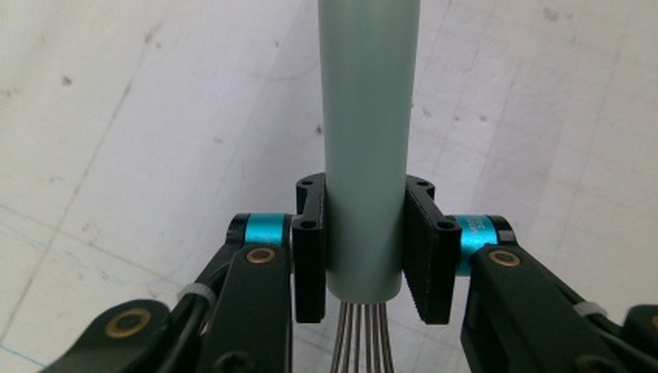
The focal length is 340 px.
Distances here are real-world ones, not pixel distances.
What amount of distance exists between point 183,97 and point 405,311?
0.170 m

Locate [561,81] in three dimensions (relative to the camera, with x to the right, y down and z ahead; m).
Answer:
(0.127, -0.058, 0.184)

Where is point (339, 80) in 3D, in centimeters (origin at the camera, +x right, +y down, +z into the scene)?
(0.2, -2.4, 7.6)

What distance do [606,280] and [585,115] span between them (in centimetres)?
8.6

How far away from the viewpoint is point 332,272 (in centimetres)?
9.8

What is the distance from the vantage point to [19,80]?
20.1cm

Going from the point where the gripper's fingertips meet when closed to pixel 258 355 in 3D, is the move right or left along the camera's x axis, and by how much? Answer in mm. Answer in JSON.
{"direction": "left", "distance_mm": 19}

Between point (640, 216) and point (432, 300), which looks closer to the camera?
point (432, 300)

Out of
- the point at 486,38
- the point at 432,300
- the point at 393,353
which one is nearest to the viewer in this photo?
the point at 432,300

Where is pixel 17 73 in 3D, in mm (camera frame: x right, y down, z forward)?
(-188, -68, 202)

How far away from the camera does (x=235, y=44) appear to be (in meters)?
0.198

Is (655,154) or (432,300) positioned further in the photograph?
(655,154)

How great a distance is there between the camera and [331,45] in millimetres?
75

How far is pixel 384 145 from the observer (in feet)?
0.265

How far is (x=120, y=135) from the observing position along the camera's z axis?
193 mm

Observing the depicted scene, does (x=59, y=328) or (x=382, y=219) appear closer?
(x=382, y=219)

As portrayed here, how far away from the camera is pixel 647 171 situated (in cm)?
17.4

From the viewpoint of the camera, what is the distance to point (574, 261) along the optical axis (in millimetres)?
169

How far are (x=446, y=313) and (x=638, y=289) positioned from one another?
15.1 centimetres

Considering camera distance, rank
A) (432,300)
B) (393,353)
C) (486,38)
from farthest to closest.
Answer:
(486,38)
(393,353)
(432,300)

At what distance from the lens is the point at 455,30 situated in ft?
0.628

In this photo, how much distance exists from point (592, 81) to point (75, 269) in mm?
300

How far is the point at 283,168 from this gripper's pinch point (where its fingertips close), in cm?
8.1

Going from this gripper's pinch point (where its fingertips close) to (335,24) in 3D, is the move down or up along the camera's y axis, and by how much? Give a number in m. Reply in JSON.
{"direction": "up", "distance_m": 0.043}

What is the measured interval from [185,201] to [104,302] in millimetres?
68

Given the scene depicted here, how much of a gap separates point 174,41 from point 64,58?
0.225 ft

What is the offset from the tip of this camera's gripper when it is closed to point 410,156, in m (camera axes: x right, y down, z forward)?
(0.034, -0.024, 0.068)
